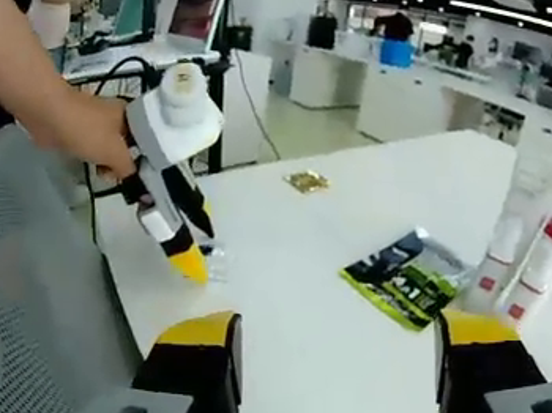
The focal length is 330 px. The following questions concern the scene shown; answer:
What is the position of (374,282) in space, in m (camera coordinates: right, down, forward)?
(0.104, 0.085, 0.344)

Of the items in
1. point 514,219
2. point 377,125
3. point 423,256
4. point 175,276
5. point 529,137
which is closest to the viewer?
point 514,219

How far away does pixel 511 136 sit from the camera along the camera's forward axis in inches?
114.97

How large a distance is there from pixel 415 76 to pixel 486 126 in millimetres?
1385

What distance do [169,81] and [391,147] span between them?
0.63m

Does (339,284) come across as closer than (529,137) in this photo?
Yes

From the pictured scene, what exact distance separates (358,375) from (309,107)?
3.78 metres

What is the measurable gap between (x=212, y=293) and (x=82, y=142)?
18.5 cm

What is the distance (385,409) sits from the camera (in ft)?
0.71

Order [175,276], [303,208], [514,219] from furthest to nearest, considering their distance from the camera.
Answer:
[303,208] > [175,276] > [514,219]

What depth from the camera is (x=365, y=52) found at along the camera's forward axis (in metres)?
3.13

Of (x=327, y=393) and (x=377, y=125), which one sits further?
(x=377, y=125)

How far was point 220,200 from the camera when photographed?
1.574 ft

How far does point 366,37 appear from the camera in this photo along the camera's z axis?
3.09 meters

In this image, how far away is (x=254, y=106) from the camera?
212.7cm

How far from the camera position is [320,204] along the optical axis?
49.2 centimetres

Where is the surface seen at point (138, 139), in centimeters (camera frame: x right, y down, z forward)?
(-11.5, -5.1, 25.5)

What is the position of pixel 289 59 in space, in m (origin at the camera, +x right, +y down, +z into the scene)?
(0.127, -1.887, 4.004)

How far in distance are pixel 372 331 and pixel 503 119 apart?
3.70m

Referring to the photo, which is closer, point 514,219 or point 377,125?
point 514,219

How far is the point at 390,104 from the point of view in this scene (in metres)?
2.76

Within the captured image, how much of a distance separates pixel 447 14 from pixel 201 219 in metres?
5.99

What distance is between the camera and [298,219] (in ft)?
1.49
